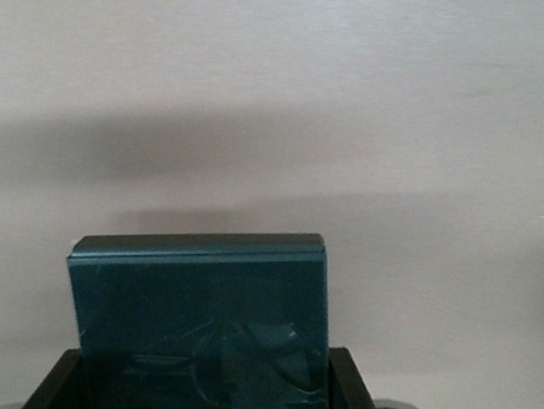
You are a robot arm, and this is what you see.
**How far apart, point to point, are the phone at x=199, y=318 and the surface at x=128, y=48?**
11.4 cm

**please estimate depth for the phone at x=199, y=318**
13.1 cm

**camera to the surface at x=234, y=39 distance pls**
18.7 cm

